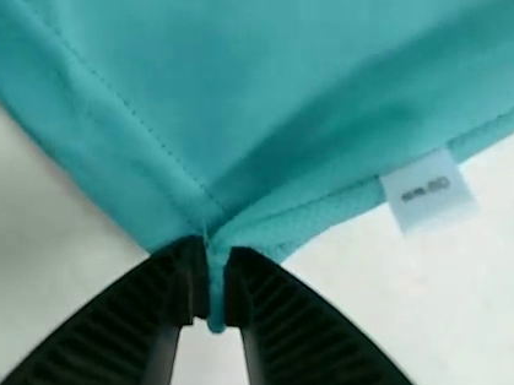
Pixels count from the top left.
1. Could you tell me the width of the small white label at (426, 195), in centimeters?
1.9 cm
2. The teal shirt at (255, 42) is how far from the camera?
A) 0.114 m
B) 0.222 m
A)
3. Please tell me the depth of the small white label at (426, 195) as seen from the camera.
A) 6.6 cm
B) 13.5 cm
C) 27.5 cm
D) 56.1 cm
B)
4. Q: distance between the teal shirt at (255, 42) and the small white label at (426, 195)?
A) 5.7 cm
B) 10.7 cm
A)
